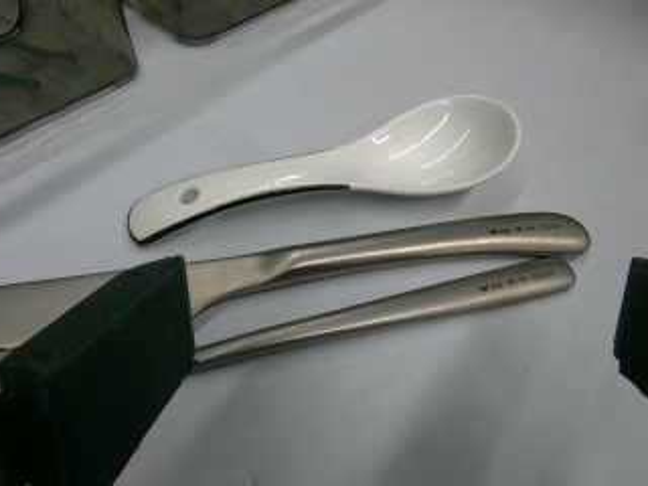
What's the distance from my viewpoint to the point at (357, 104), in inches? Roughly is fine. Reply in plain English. The distance from the camera to the point at (357, 104) is 7 inches.
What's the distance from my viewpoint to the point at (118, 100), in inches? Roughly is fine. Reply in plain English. The distance from the camera to the point at (118, 100) is 7 inches.
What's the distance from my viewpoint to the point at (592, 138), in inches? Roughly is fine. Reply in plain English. The distance from the camera to the point at (592, 138) is 7 inches.
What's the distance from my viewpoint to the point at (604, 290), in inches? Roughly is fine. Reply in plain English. The distance from the camera to the point at (604, 290) is 6 inches.
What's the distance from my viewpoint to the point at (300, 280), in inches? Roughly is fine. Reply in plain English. The distance from the camera to the point at (300, 280) is 5 inches.
